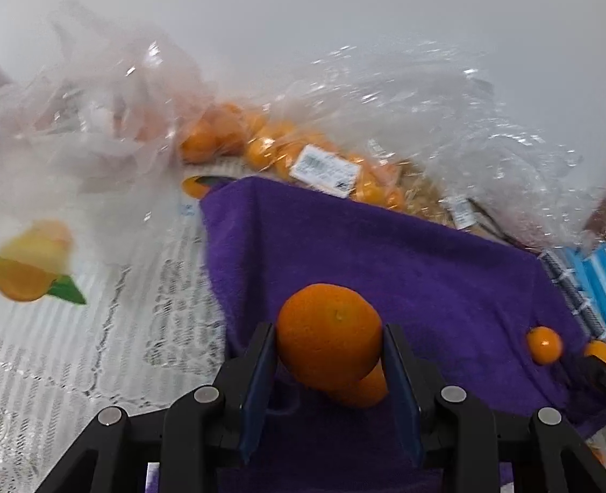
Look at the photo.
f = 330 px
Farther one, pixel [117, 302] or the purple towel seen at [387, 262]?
The purple towel seen at [387, 262]
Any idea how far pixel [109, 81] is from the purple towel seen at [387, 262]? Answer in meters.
Around 0.235 m
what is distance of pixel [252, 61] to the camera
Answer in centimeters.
Around 32.0 cm
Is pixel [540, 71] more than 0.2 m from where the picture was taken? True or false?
True
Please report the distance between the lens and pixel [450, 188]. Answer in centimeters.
Around 33.5 cm
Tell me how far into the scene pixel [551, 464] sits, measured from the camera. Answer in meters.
Around 0.043 m
